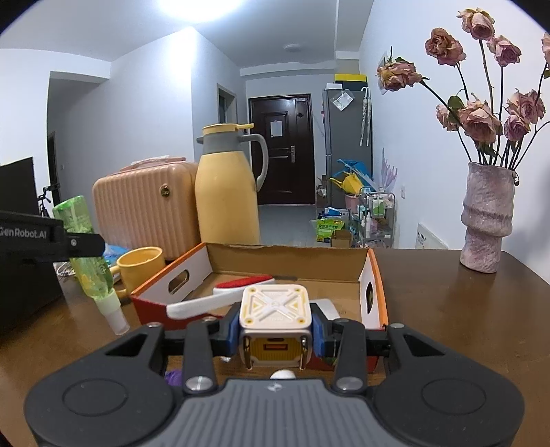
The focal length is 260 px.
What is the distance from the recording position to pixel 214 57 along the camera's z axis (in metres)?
2.783

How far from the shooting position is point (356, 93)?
2.478 m

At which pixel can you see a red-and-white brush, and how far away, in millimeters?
(220, 299), 296 millimeters

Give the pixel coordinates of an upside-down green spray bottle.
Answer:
[94,277]

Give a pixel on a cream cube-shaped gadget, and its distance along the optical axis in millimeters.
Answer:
(275,322), 114 millimeters

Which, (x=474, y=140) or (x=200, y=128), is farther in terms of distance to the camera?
(x=200, y=128)

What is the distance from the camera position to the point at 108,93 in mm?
2447

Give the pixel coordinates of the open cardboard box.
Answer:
[374, 285]

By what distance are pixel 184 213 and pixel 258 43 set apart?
3678 millimetres

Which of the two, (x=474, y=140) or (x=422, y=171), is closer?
(x=474, y=140)

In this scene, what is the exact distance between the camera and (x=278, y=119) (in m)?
4.289

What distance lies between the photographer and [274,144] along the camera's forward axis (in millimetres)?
4456

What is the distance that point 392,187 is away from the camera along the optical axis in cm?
196.1

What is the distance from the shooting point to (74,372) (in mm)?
47

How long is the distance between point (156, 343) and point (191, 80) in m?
3.087

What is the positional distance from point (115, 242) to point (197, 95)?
2.653 metres

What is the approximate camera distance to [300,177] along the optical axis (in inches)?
178.87

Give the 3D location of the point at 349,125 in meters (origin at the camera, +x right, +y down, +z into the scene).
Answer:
(0.856, -1.427, 2.645)

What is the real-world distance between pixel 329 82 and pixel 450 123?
14.402 feet

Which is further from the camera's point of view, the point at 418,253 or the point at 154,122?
the point at 154,122

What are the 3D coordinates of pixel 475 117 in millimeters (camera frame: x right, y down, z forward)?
(297, -196, 255)
